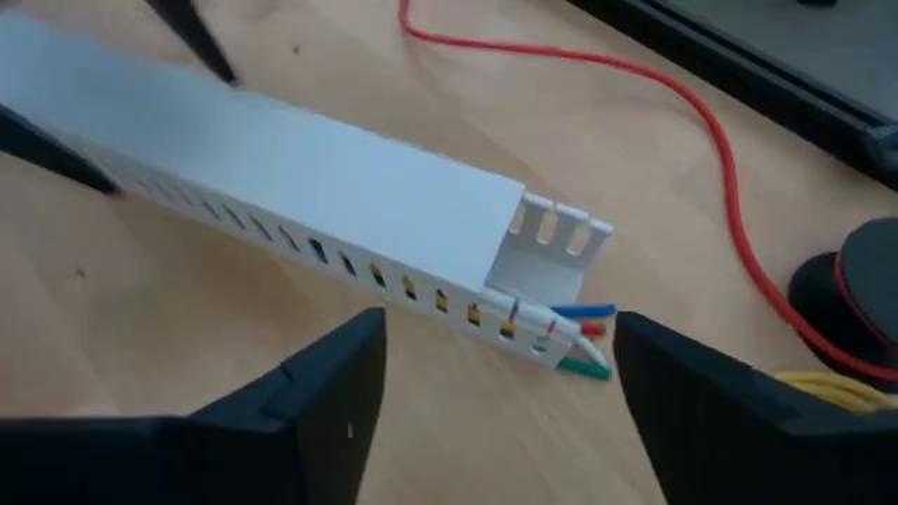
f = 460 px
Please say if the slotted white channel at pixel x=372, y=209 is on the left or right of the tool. Confirmed: left.
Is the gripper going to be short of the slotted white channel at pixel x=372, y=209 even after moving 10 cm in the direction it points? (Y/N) N
